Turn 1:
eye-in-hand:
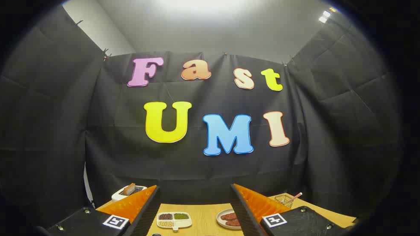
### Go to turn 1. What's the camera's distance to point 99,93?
About 808 mm

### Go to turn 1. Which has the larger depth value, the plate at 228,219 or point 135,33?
Point 135,33

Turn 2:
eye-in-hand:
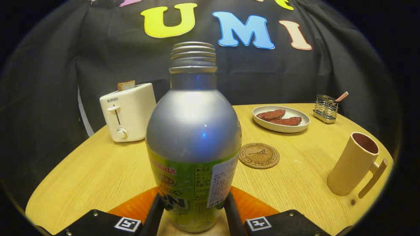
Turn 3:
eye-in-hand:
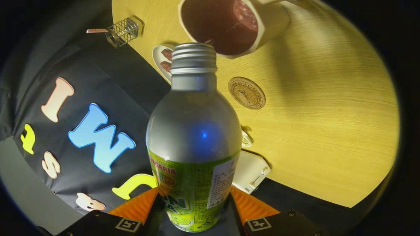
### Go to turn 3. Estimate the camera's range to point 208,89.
About 82 mm

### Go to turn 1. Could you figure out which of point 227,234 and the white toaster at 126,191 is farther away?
The white toaster at 126,191

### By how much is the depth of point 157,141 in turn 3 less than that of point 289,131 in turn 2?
248 mm

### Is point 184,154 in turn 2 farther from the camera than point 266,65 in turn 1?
No

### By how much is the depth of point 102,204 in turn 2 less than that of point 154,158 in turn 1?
616 mm

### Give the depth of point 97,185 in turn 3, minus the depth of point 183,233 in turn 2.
421 mm

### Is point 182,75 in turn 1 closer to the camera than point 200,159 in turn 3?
No

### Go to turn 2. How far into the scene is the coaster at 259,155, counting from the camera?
About 242 mm

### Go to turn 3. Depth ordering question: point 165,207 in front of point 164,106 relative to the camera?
No

